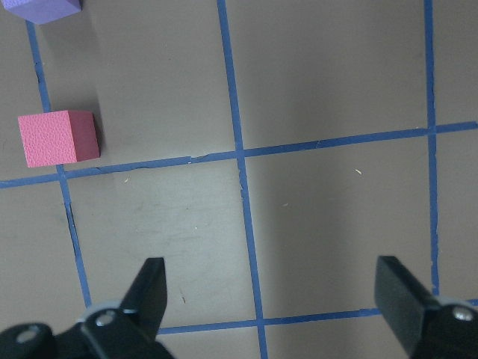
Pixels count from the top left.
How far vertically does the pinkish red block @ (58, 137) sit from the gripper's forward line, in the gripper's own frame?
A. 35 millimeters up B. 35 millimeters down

A

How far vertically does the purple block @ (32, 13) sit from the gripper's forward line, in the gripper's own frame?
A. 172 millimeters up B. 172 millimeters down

A

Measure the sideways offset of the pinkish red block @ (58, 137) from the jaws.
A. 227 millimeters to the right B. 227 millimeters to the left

B

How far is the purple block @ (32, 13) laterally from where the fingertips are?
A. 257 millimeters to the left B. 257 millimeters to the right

A

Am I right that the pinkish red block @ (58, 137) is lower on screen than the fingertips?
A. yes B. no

B

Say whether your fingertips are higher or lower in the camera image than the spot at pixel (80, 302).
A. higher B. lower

A

